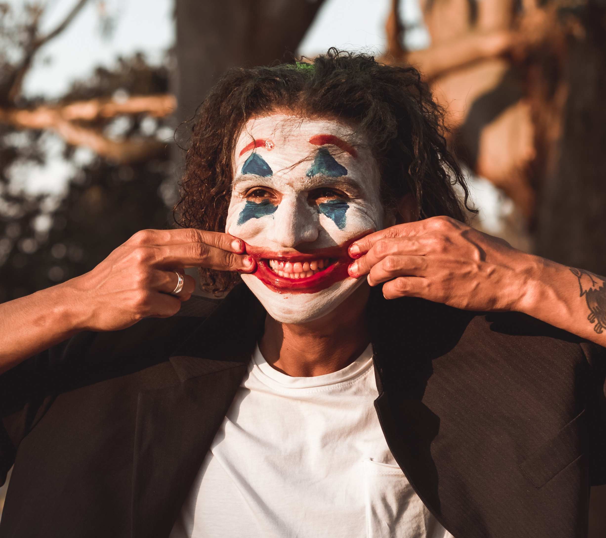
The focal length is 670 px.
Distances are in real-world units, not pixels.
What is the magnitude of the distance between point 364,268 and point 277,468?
28.9 inches

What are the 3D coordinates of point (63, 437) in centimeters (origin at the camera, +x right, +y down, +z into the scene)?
(-83, 58, 230)

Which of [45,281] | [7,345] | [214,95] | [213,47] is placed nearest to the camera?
[7,345]

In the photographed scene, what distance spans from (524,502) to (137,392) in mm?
1369

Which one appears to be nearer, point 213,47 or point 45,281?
point 213,47

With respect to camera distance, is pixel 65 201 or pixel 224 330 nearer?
pixel 224 330

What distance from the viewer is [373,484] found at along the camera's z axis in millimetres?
2215

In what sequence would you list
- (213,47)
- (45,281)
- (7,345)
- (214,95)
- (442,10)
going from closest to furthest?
1. (7,345)
2. (214,95)
3. (213,47)
4. (442,10)
5. (45,281)

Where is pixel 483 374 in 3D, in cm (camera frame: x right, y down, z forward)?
(64, 37, 236)

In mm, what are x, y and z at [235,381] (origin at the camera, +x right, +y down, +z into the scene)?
(-246, 407, 2412)

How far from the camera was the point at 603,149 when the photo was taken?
6.37 m

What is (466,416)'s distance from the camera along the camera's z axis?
7.57ft

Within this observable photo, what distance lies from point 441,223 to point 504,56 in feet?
20.1

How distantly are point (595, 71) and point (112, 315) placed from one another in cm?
579

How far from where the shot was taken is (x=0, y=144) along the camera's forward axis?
34.7ft

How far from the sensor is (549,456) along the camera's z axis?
2193 millimetres

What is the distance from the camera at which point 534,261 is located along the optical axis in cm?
224

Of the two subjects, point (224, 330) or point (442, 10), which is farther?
point (442, 10)

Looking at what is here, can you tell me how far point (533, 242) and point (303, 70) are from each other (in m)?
5.66

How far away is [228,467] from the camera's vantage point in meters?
2.25

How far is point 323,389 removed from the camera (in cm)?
238

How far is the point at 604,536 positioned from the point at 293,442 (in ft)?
14.7

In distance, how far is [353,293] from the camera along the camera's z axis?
2.48 metres
